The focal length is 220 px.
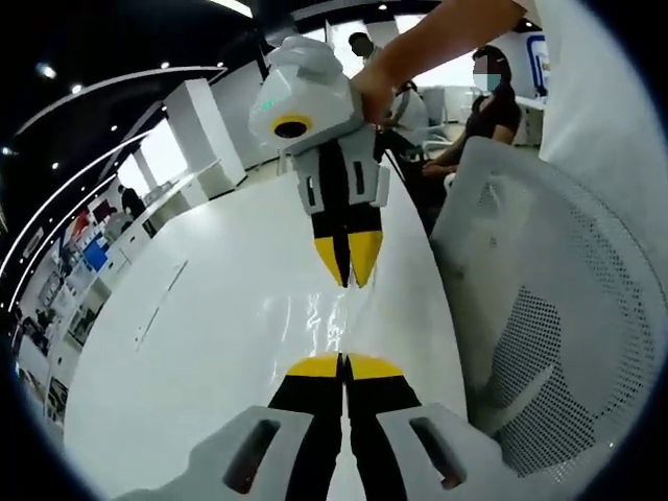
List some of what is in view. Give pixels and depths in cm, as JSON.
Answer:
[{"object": "table", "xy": [209, 344], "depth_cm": 27.5}]

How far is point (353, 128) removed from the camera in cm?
15.5

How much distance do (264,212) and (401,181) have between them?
1.191 feet

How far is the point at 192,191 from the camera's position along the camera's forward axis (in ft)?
8.752

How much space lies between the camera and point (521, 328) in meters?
0.140

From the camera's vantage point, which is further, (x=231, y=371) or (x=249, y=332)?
(x=249, y=332)

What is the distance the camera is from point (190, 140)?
3202 mm

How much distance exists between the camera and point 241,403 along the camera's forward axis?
196 mm

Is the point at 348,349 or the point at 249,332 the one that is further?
the point at 249,332

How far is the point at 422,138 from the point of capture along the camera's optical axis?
1.385 metres

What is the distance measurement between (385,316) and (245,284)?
247mm

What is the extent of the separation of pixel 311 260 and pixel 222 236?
333mm

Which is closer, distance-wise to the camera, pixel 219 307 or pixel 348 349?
pixel 348 349

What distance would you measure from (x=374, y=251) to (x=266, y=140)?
123 mm

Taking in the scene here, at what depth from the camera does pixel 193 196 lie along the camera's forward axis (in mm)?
2688

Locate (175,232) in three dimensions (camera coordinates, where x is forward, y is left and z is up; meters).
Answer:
(0.753, 0.705, 0.084)

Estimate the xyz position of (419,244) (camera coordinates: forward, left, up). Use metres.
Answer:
(0.317, -0.118, 0.011)

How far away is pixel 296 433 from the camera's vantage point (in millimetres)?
46
